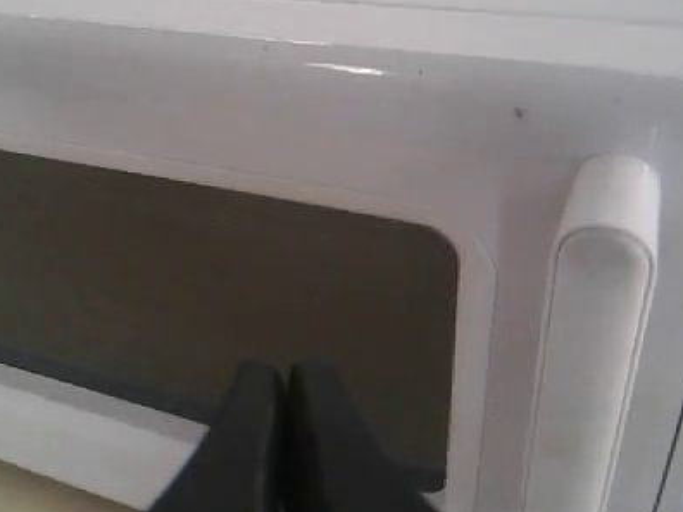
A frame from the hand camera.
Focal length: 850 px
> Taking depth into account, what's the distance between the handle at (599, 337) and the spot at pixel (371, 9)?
4.1 inches
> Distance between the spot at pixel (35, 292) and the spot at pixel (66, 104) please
4.5 inches
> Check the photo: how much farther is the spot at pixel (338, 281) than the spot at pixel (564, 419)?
2.3 inches
